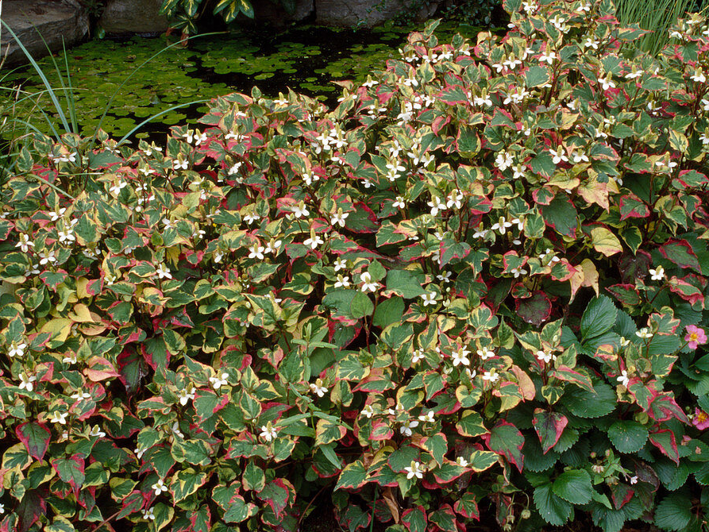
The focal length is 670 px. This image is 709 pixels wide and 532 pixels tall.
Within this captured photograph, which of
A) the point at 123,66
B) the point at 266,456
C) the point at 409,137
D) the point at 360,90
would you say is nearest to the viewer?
the point at 266,456

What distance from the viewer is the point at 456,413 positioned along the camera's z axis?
5.82 feet

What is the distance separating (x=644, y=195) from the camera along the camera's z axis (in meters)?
1.92

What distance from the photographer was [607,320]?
6.06 feet

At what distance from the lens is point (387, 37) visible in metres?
5.48

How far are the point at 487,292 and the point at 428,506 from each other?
0.62 m

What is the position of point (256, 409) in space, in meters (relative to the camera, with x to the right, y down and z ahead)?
(-0.24, 0.35, 1.66)

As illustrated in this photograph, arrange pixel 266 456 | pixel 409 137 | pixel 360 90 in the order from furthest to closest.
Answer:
pixel 360 90 → pixel 409 137 → pixel 266 456

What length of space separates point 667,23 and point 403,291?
104 inches

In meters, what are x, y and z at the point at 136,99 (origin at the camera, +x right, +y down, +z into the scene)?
(-1.39, -1.06, 4.33)

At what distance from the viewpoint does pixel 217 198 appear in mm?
2086

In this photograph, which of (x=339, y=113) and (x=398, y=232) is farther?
(x=339, y=113)

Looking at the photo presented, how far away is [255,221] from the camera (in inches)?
81.1

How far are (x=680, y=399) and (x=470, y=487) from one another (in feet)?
2.31

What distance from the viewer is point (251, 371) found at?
175 cm

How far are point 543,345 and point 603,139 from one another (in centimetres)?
62

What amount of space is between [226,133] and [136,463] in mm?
1026

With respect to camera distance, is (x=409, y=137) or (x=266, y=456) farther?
(x=409, y=137)

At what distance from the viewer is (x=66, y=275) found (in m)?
1.87

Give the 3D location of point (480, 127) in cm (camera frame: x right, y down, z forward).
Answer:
(39, -42, 204)

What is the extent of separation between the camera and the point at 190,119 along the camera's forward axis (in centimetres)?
404

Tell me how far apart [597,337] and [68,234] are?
1.50 meters

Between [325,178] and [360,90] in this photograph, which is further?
[360,90]
